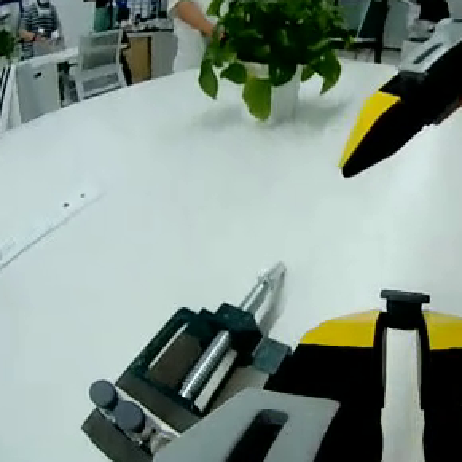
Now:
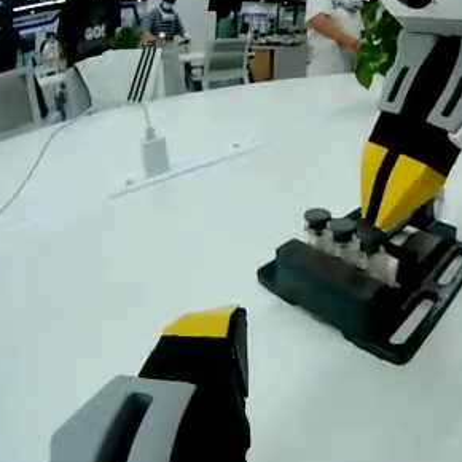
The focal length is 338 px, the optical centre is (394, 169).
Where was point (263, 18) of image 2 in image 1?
[146, 1]
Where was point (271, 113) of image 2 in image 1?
[115, 138]
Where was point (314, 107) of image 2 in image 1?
[163, 121]
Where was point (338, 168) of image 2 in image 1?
[168, 225]
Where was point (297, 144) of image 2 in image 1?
[130, 187]
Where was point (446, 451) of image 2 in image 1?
out of view
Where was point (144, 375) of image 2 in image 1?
on the gripper
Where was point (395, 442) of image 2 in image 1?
out of view
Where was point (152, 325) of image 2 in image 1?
out of view
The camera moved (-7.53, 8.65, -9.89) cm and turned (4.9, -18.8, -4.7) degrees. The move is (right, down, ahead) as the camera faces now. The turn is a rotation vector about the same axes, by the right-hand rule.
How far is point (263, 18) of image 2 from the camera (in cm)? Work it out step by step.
Match in image 1: (146, 1)
Lens distortion: too large to triangulate
Estimated depth: about 527.6 cm
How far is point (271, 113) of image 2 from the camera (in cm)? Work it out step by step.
Match in image 1: (115, 138)
Lens distortion: too large to triangulate
Estimated depth: about 79.9 cm
